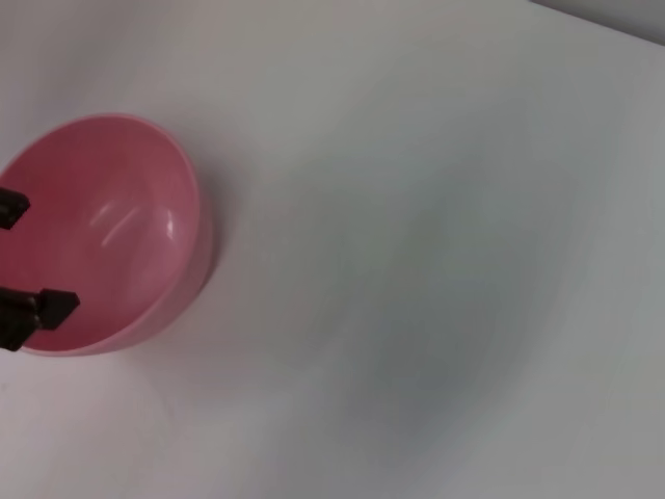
For this image, determine the depth of point (83, 299).
38cm

So how far is point (143, 166) from point (612, 27)?
31cm

Quick one: depth of point (143, 166)?
39cm

camera distance: point (335, 325) less than point (212, 71)?
yes

What depth does the camera see point (612, 27) at?
41cm

What distance is point (397, 43) from the camera at?
40cm

camera to point (407, 191) distance pls
37cm

Straight-line distance, point (212, 71) to point (397, 43)?
12cm

